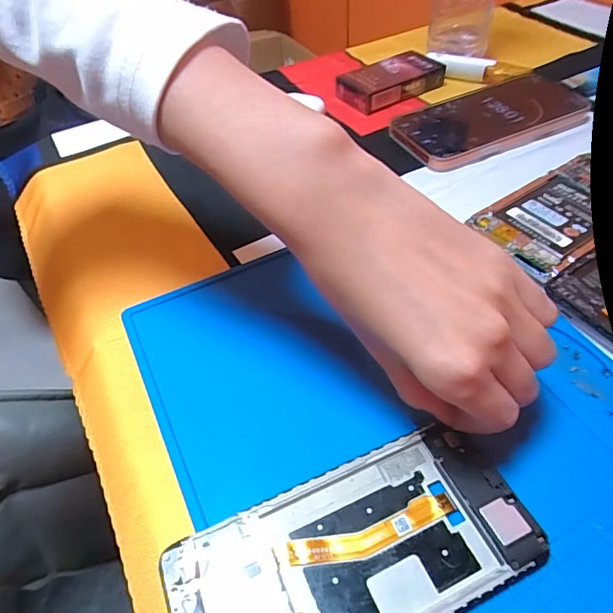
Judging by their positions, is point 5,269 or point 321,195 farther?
point 5,269

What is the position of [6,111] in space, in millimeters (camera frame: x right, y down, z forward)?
(-601, -390, 954)

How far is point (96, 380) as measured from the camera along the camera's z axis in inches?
10.98

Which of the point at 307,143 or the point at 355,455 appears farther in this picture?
the point at 355,455

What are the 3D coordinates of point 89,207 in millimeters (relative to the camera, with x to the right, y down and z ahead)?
(-171, -78, 377)

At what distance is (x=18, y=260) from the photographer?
981 millimetres

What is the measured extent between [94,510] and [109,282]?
0.875 ft

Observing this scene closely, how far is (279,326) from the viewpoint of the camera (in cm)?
28.8

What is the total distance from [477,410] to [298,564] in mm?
98

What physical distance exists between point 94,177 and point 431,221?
32.8 cm

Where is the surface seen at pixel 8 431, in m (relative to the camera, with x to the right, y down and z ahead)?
(-0.269, 0.113, 0.429)

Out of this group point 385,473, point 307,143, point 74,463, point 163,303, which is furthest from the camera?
point 74,463

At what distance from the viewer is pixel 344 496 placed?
21.6 cm

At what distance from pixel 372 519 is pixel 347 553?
0.018 metres

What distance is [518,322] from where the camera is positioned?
0.601ft

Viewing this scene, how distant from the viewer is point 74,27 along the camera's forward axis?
0.180 m

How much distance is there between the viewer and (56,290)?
0.326 meters

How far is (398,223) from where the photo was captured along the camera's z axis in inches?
7.08

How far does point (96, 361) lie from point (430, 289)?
0.207 m

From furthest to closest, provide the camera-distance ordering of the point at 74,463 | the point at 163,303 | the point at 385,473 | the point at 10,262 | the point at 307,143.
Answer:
the point at 10,262, the point at 74,463, the point at 163,303, the point at 385,473, the point at 307,143

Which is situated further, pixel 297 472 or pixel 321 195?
pixel 297 472

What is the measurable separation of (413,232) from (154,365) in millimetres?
171

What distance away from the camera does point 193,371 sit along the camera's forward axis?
0.895 feet
